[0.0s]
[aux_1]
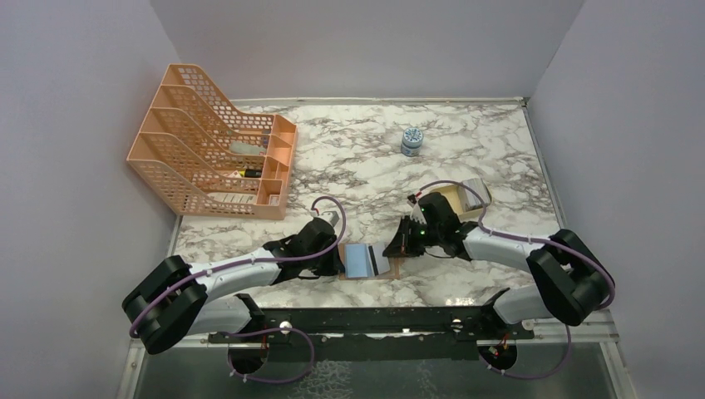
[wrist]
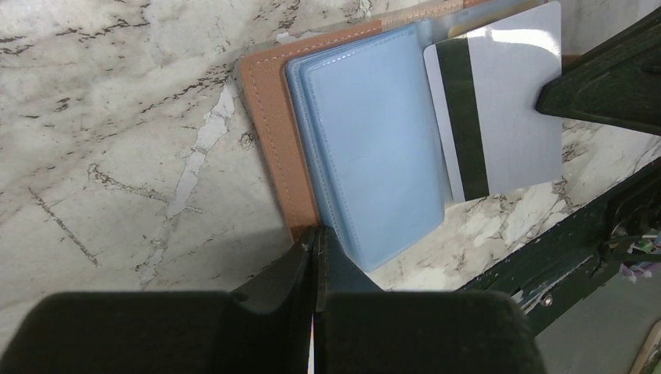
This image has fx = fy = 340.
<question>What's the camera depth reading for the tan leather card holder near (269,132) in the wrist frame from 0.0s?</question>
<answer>Maybe 122 mm.</answer>
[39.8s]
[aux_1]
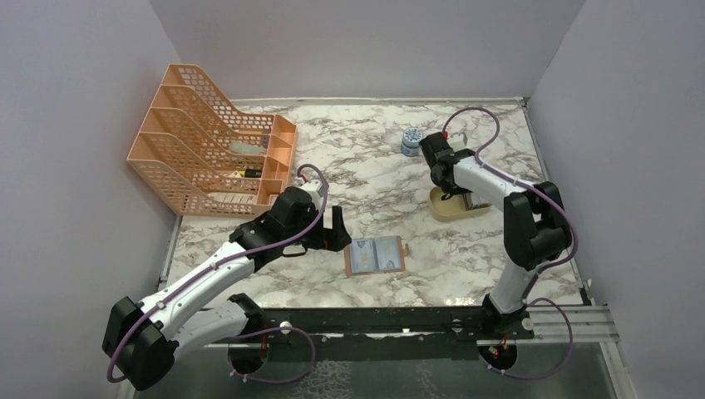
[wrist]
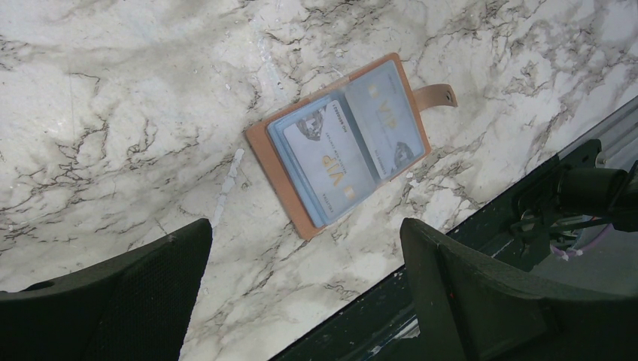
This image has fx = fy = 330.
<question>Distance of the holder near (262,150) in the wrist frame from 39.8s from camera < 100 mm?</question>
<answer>No.</answer>
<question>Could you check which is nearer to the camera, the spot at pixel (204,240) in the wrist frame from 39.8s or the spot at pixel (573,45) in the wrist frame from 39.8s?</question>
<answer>The spot at pixel (204,240) in the wrist frame from 39.8s is closest.</answer>
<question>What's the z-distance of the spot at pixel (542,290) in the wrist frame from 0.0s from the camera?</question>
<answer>The camera is 295 mm from the spot at pixel (542,290) in the wrist frame from 0.0s.</answer>
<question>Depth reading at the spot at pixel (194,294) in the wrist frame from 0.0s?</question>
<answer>34 mm, roughly.</answer>
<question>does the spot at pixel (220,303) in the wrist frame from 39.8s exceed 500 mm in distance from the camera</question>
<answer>No.</answer>
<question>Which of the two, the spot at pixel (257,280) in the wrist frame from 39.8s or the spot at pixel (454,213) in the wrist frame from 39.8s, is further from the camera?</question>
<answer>The more distant is the spot at pixel (454,213) in the wrist frame from 39.8s.</answer>
